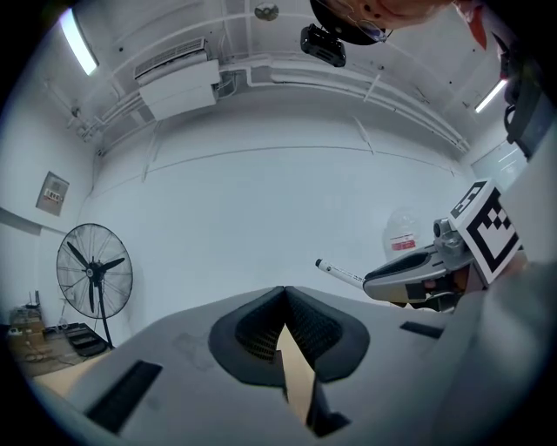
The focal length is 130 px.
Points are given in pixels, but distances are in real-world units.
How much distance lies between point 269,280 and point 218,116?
1.894 meters

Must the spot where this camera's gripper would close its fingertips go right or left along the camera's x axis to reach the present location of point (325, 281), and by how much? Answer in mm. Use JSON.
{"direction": "right", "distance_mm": 293}

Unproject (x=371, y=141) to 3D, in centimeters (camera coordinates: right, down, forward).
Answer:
(108.5, -96.5, 124.5)

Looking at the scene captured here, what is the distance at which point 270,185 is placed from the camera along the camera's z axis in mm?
1006

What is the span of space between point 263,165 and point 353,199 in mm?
811

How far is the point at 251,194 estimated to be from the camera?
3.212 feet

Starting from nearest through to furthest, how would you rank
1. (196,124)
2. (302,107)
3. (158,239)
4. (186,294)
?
(186,294), (158,239), (196,124), (302,107)

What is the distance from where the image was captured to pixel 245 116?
1.277 meters

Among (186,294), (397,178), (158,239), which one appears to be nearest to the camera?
(186,294)

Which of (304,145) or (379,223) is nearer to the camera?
(379,223)

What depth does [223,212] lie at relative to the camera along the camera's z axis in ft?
3.051

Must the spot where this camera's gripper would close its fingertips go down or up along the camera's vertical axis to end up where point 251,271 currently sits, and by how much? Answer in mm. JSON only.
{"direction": "down", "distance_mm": 272}

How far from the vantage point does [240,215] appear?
36.56 inches

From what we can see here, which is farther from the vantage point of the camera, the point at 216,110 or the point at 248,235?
the point at 216,110

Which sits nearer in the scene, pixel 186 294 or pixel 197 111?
pixel 186 294

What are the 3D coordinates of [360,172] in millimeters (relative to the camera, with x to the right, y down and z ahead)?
(762, -476, 1095)

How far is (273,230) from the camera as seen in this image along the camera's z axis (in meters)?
0.907

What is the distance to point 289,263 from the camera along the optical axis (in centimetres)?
84.8

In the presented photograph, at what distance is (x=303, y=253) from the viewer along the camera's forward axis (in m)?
0.869

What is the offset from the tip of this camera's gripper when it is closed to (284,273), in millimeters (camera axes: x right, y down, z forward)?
(16, 287, 718)

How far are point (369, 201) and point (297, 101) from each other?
5.337 feet

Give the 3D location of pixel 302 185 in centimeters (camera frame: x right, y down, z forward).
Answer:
(17.5, -29.5, 102.0)

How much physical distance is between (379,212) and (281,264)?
93.6 centimetres

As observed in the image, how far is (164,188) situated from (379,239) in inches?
76.23

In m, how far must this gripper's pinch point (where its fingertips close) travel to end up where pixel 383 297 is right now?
0.116

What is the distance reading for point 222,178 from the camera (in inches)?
39.92

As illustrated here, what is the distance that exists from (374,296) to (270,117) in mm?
1752
